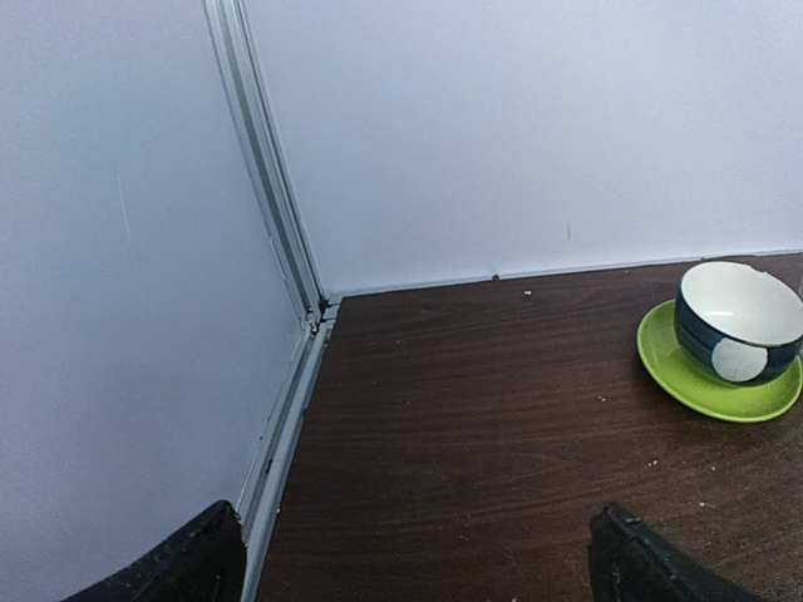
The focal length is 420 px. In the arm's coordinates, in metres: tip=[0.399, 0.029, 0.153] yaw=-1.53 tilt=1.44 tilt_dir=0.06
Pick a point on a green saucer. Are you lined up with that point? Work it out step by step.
Green saucer: at (718, 400)
Spot straight below the gripper: below the image
Error right in the image ≈ 0.205 m
Error up in the image ≈ 0.131 m
Image right, in the arm's axes = (cos(yaw), sin(yaw)) = (cos(-1.53), sin(-1.53)) = (0.041, -0.999)
Image up, in the arm's axes = (-sin(yaw), cos(yaw)) = (0.999, 0.041)
Move = error right · image right + error up · image up = 0.205 · (0.041, -0.999) + 0.131 · (0.999, 0.041) = (0.139, -0.199) m
Target = tip + move = (0.399, 0.029) + (0.139, -0.199) = (0.538, -0.170) m
Distance to move = √(0.139² + (-0.199)²) = 0.243 m
Lined up (within 0.02 m)? 0.243 ≥ 0.02, so no
